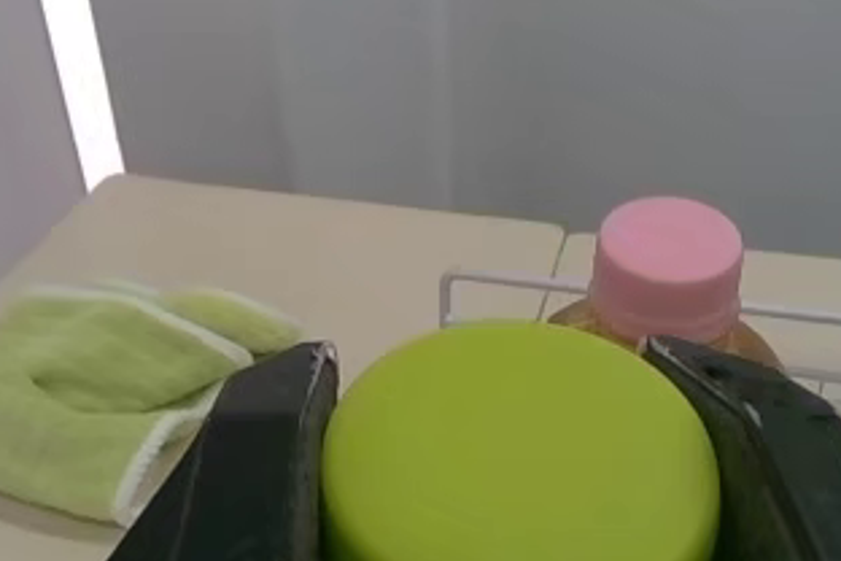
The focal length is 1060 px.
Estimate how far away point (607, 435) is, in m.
0.08
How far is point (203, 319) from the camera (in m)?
0.62
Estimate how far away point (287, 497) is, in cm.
7.0
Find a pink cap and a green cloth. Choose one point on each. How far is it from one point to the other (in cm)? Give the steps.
Pink cap: at (669, 254), depth ≈ 20.7 cm
Green cloth: at (87, 378), depth ≈ 57.7 cm
Offset in the image plane ≈ 23.2 cm
Depth offset = 57.7 - 20.7 = 37.0 cm
Straight-line distance = √(offset in the image plane² + depth offset²) = √(23.2² + 37.0²) = 43.7 cm
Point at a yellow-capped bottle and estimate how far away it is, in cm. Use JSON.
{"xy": [518, 478], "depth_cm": 7.8}
